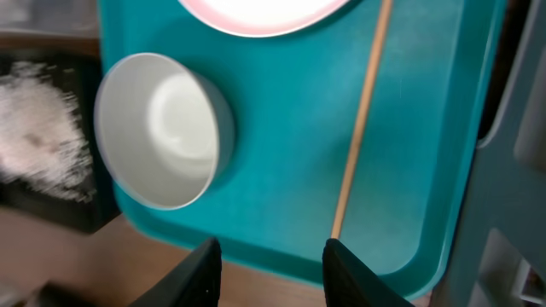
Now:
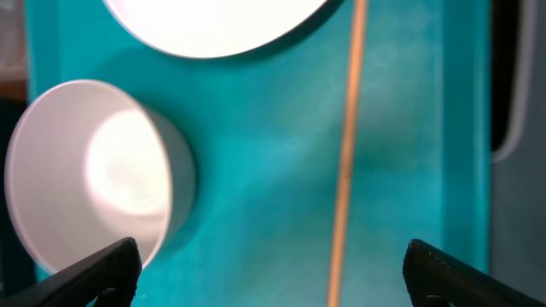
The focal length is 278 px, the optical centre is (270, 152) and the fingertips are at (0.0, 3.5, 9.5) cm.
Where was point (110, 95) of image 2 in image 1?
[168, 64]
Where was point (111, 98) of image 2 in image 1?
[169, 67]
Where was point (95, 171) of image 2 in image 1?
[155, 122]
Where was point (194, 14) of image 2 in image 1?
out of view
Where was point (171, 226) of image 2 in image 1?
[218, 170]
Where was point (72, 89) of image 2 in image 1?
[139, 60]
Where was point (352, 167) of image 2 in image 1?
[362, 139]
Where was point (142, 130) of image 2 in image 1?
[194, 92]
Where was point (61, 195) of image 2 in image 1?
[132, 139]
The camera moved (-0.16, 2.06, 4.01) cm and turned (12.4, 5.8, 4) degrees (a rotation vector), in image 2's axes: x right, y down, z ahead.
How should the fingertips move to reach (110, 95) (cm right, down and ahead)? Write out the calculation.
Same point in image 1: (168, 64)
Lens distortion: small
With the camera's turn undone = (168, 64) rotated by (-12.4, -5.8, -4) degrees = (136, 133)
Parallax in y = 133 − 95 = 38 px
Pixels from centre = 133 − 152 = -19 px
Depth = (focal length × move down − pixels from centre × move ahead) / parallax = (278 × 2.06 − (-19) × 4.01) / 38 = (572.68 − (-76.19)) / 38 = 648.87 / 38 = 17.1 cm
Right of the camera = (x − centre x) × depth / focal length = (110 − 270) × 17.1 / 278 = -9.8 cm
Down from the camera = (y − centre y) × depth / focal length = (95 − 152) × 17.1 / 278 = -3.5 cm
Offset = (right, down, depth) − fingertips = (-9.8, -3.5, 17.1) − (0.0, 3.5, 9.5) = (-9.8, -7.0, 7.6) cm
Between the fingers? no
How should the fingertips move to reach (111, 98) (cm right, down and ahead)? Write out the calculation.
Same point in image 1: (169, 67)
Lens distortion: small
With the camera's turn undone = (169, 67) rotated by (-12.4, -5.8, -4) degrees = (137, 136)
Parallax in y = 136 − 98 = 38 px
Pixels from centre = 136 − 152 = -16 px
Depth = (focal length × move down − pixels from centre × move ahead) / parallax = (278 × 2.06 − (-16) × 4.01) / 38 = (572.68 − (-64.16)) / 38 = 636.84 / 38 = 16.8 cm
Right of the camera = (x − centre x) × depth / focal length = (111 − 270) × 16.8 / 278 = -9.6 cm
Down from the camera = (y − centre y) × depth / focal length = (98 − 152) × 16.8 / 278 = -3.3 cm
Offset = (right, down, depth) − fingertips = (-9.6, -3.3, 16.8) − (0.0, 3.5, 9.5) = (-9.6, -6.8, 7.3) cm
Between the fingers? no
